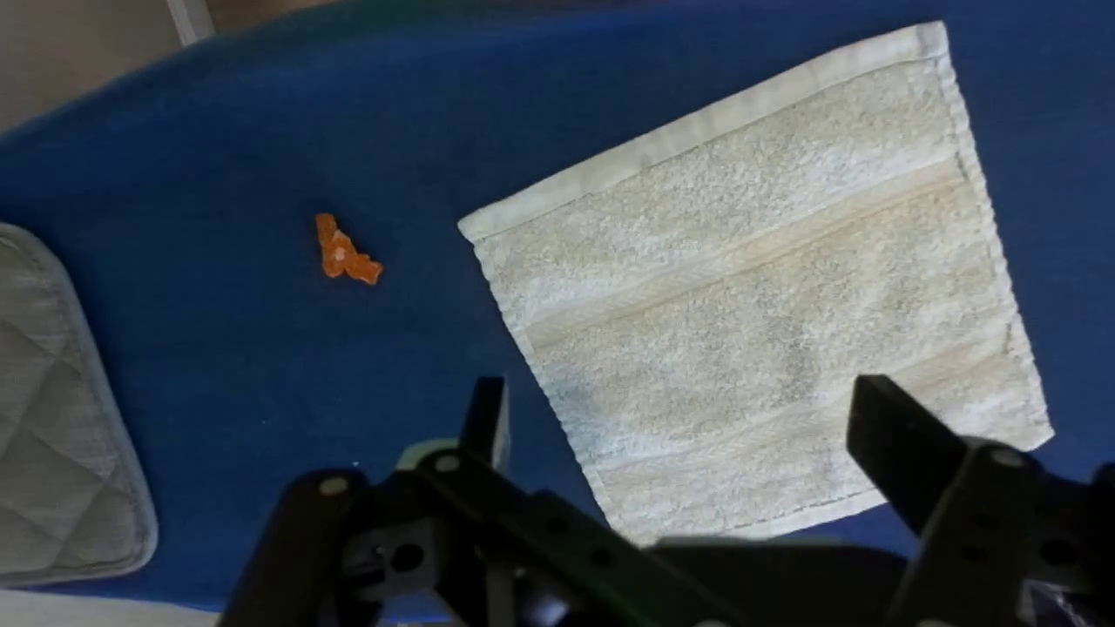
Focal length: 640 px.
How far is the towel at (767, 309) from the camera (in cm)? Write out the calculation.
Actual span ≈ 23.4 cm
Edges: (544, 392), (996, 226)
Span in the image = √((996 - 544)² + (392 - 226)²) = 482 px
Distance = focal length × actual span / span in the image = 640 × 23.4 / 482 = 31.1 cm
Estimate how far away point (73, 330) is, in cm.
32.7
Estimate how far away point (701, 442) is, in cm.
33.8
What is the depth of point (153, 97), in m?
0.303
